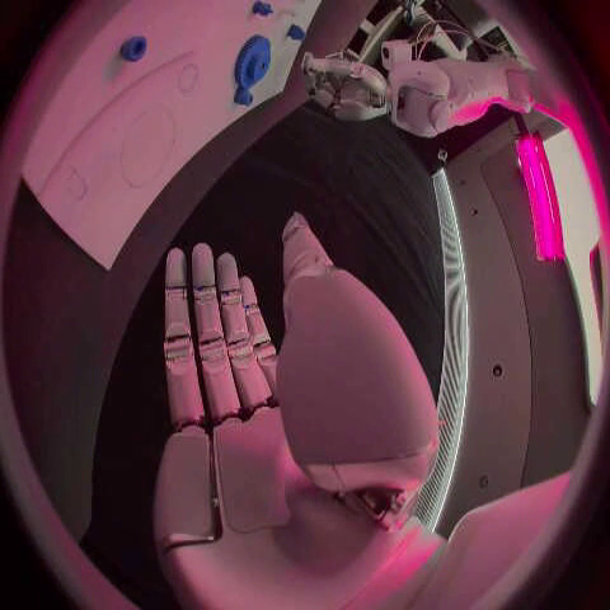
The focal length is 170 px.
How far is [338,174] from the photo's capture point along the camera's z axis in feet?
3.038

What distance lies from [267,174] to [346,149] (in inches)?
28.19

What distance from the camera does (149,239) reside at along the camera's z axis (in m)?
0.167

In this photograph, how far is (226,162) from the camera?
10.45 inches

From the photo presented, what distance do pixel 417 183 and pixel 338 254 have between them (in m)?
1.669

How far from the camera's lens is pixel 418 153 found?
6.409ft

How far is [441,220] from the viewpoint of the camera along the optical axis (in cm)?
160.1

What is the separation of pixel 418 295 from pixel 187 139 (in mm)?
1326

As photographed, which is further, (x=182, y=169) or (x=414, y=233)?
(x=414, y=233)

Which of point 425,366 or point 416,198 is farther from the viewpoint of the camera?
point 416,198

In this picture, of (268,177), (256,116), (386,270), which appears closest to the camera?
(256,116)

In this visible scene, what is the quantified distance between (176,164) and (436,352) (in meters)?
1.512

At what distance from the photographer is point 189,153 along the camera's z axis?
6.08 inches

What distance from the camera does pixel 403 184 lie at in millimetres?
1320

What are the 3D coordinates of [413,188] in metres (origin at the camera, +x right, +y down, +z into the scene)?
(1.196, -0.984, 1.421)

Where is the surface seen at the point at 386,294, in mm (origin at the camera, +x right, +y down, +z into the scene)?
(487, -49, 892)

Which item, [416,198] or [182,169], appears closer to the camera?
[182,169]

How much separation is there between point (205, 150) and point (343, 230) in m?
0.766

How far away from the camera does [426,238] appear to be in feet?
4.237

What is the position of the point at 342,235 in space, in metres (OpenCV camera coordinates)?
(0.215, -0.283, 0.833)

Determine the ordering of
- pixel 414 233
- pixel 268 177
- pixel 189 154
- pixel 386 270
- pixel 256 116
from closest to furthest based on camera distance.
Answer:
pixel 189 154
pixel 256 116
pixel 268 177
pixel 386 270
pixel 414 233

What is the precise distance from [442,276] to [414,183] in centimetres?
88.8

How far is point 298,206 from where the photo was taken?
755mm
